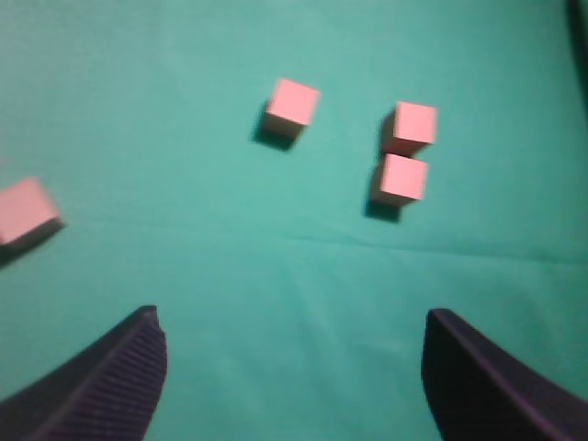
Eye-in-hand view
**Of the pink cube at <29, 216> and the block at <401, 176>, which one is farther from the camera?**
the block

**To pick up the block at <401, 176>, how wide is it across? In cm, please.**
about 3.7 cm

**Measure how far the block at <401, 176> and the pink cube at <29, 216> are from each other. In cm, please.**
about 24.4 cm

